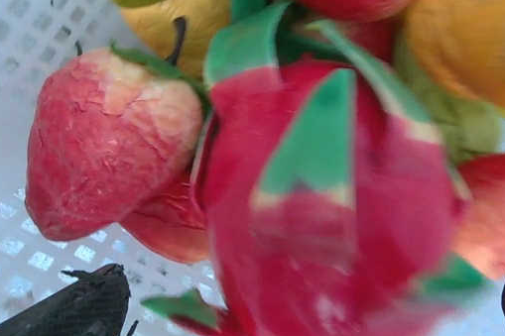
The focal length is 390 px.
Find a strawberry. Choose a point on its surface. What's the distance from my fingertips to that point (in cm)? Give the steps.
Where the fingertips would meet: pixel (315, 284), depth ≈ 9.5 cm
Strawberry: pixel (99, 152), depth ≈ 12.5 cm
Ahead = object depth - fingertip depth = 12.5 - 9.5 = 3.0 cm
Right of the fingertips ≈ -6.9 cm
Down from the fingertips ≈ -3.2 cm
Total distance = sqrt(ahead^2 + right^2 + down^2) = sqrt(3.0^2 + (-6.9)^2 + (-3.2)^2) = 8.2 cm
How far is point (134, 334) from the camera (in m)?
0.214
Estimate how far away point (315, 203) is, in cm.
9.7
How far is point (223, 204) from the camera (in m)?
0.115
